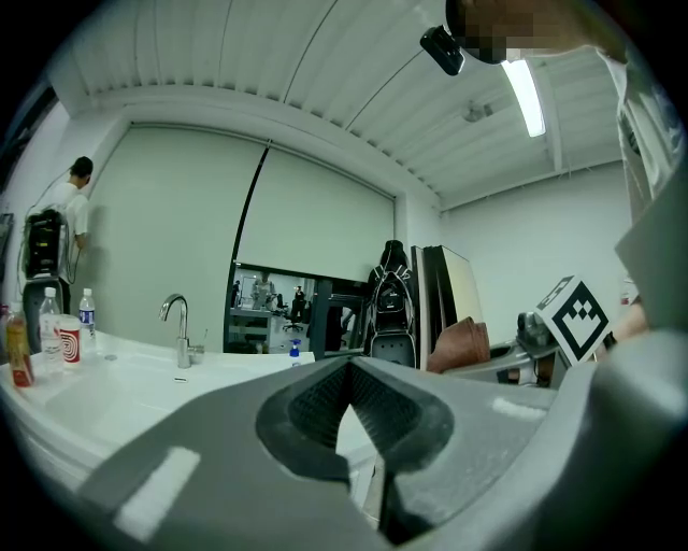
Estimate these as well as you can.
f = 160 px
**Order the point at (x=450, y=312) and the point at (x=461, y=184) by distance to the camera: which is closest?**
The point at (x=450, y=312).

**Depth of the point at (x=363, y=147) from the viewer, in m?**
1.54 m.

**Could you estimate how far the point at (x=440, y=276) is from the camera, in m?**
1.58 m.

**Need depth of the point at (x=342, y=228) from the camera. (in m)**
1.60 m.

**From where the camera sits, does the point at (x=241, y=178) lie nearer than the point at (x=216, y=348)? Yes or no?**
No.

